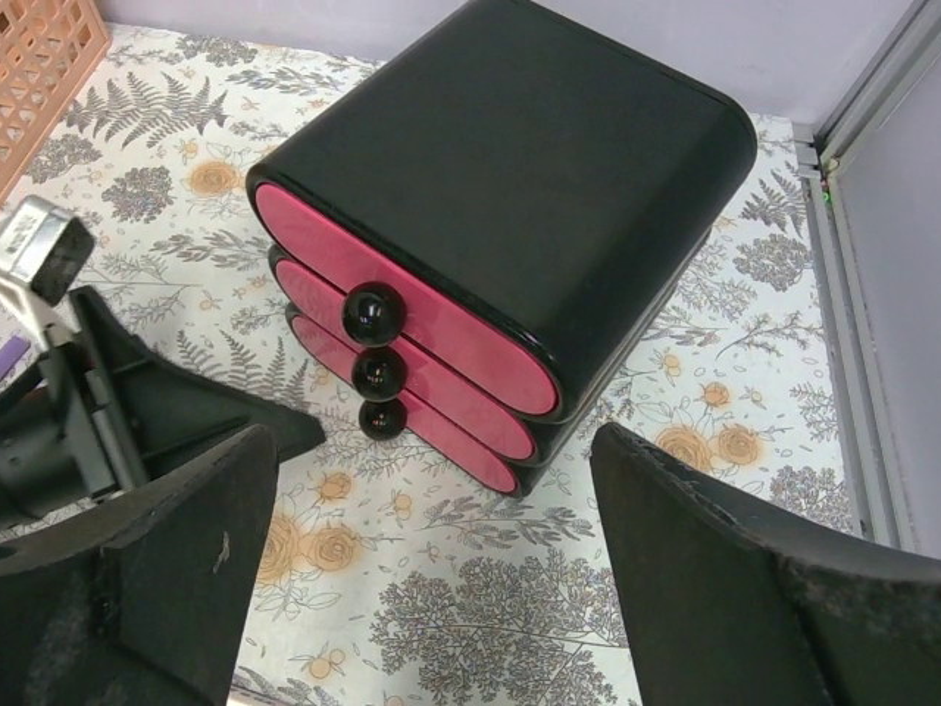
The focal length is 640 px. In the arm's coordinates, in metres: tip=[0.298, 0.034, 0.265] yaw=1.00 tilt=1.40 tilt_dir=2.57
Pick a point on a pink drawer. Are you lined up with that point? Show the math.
Pink drawer: pixel (446, 330)
Spot straight below the gripper: (425, 611)
Error right in the picture ~ 0.007 m
Error up in the picture ~ 0.095 m
Picture right, in the arm's axes = (cos(yaw), sin(yaw)) = (cos(1.00), sin(1.00)) = (0.540, 0.841)
Picture up, in the arm's axes = (-sin(yaw), cos(yaw)) = (-0.841, 0.540)
Move = error right * picture right + error up * picture up = 0.007 * (0.540, 0.841) + 0.095 * (-0.841, 0.540) = (-0.076, 0.057) m
Goal = tip + move = (0.298, 0.034) + (-0.076, 0.057) = (0.222, 0.091) m
Distance to move = sqrt((-0.076)**2 + 0.057**2) = 0.095 m
Lined up (within 0.02 m)? 0.095 >= 0.02, so no
